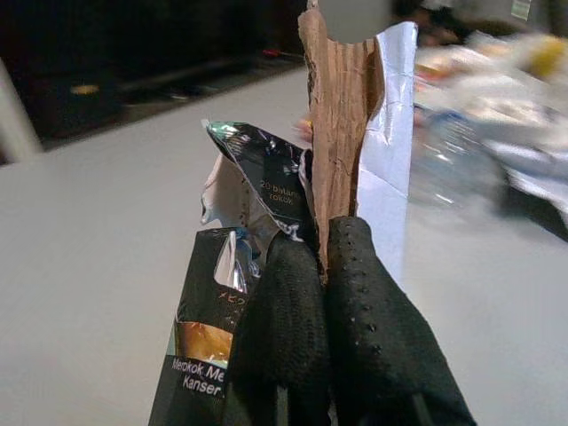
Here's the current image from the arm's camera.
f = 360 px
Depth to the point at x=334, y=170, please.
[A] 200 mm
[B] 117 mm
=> B
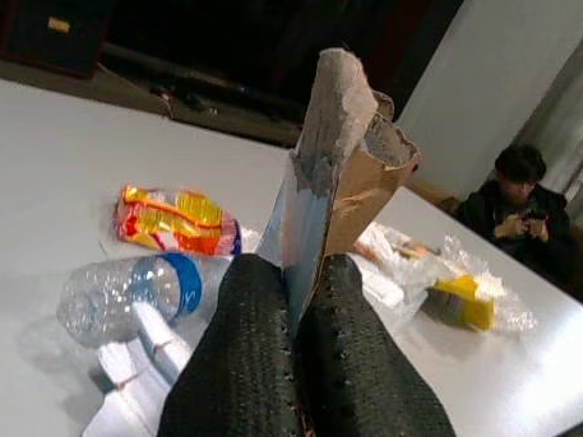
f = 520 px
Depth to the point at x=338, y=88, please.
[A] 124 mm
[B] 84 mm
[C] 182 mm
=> B
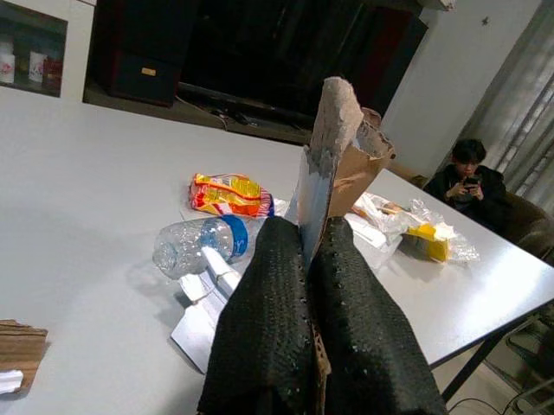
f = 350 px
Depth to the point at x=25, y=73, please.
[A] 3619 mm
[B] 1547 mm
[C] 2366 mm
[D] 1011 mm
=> D
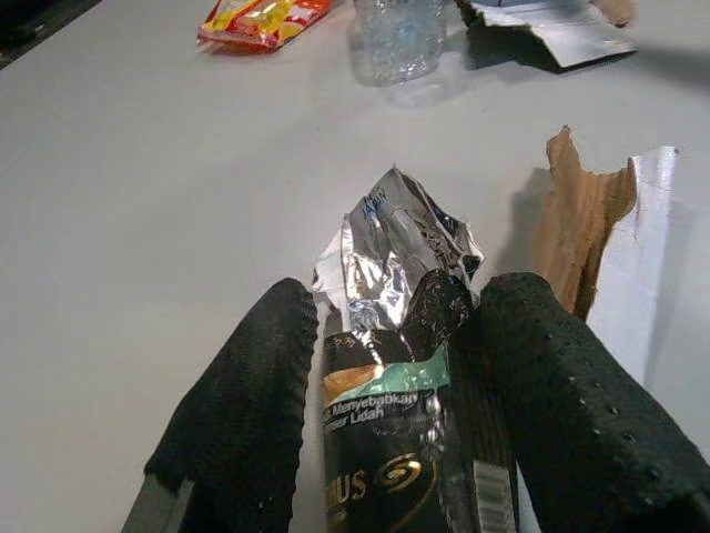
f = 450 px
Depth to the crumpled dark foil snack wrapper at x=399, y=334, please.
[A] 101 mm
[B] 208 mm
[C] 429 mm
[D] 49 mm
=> A
